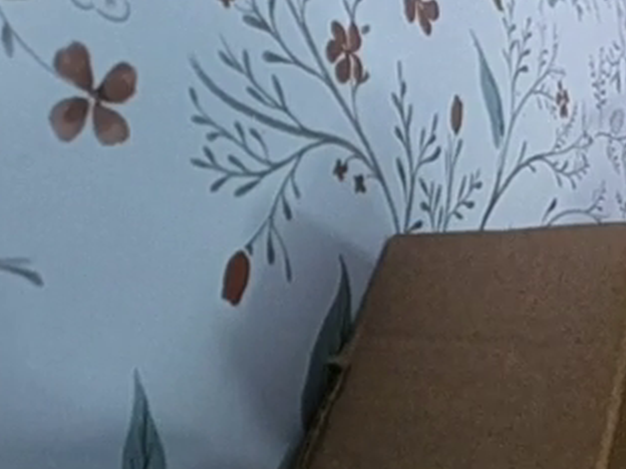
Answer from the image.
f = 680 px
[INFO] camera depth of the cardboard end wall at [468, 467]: 0.09 metres
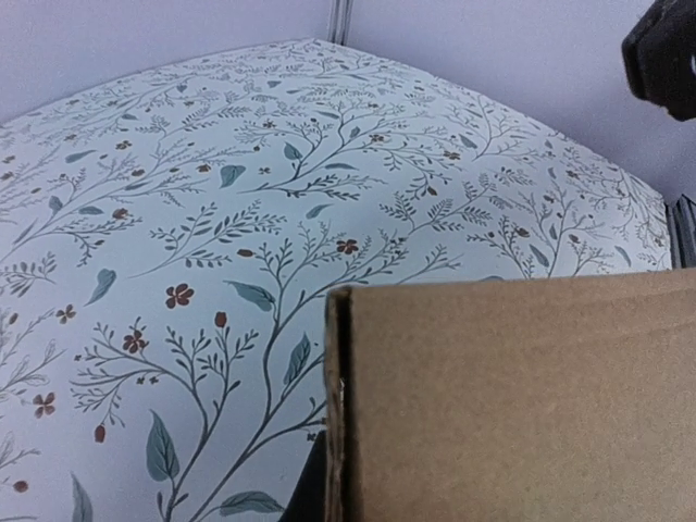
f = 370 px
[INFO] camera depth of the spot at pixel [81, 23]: 0.34 metres
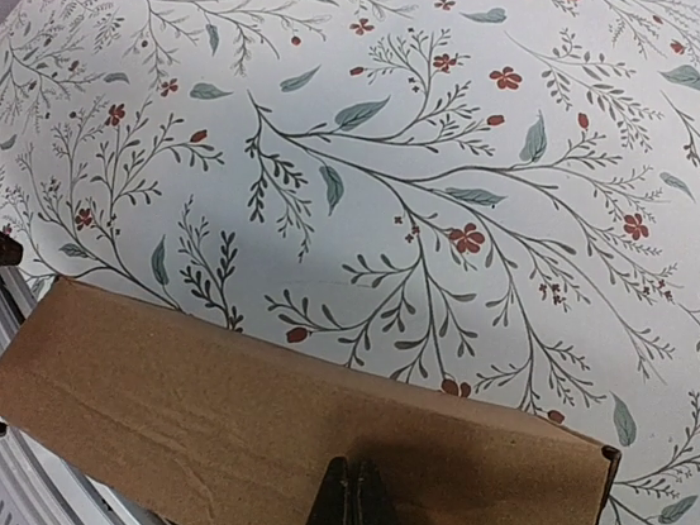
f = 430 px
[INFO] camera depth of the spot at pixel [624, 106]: 0.20 metres
